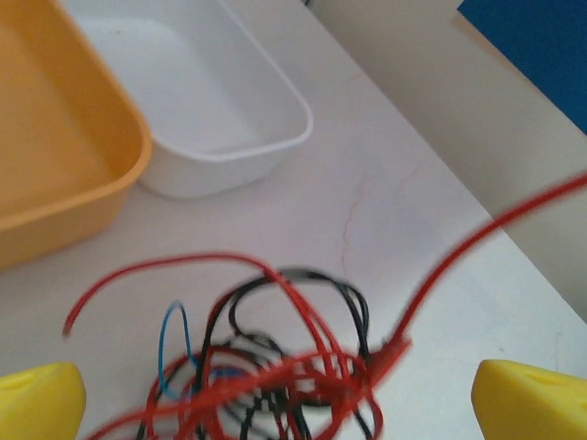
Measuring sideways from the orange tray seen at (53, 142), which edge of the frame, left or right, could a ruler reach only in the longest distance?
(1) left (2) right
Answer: 2
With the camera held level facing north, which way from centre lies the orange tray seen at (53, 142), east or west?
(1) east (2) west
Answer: 2
